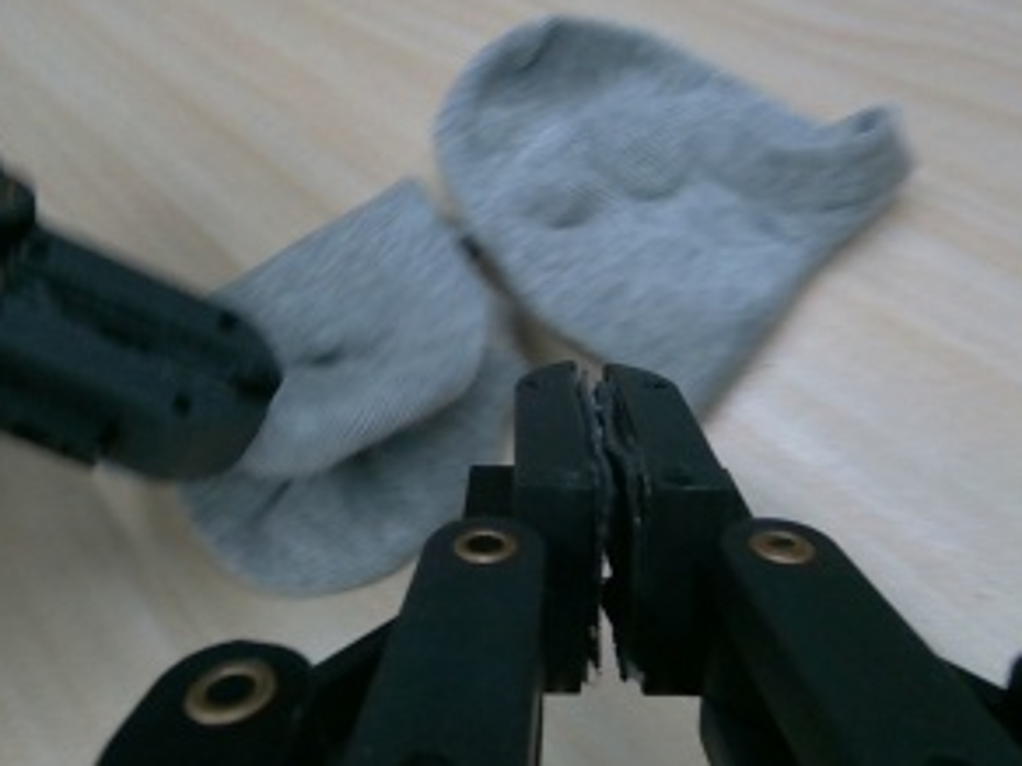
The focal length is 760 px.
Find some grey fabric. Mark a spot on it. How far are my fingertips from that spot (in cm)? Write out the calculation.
Where the fingertips would meet: at (583, 435), depth: about 11.2 cm
Grey fabric: at (656, 197), depth: about 17.2 cm
Ahead = object depth - fingertip depth = 17.2 - 11.2 = 6.0 cm
Right of the fingertips: about 2.1 cm
Down from the fingertips: about -5.0 cm
Straight-line distance = sqrt(ahead^2 + right^2 + down^2) = sqrt(6.0^2 + 2.1^2 + (-5.0)^2) = 8.1 cm
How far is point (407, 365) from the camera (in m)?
0.143
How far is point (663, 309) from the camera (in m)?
0.150
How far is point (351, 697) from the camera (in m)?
0.061
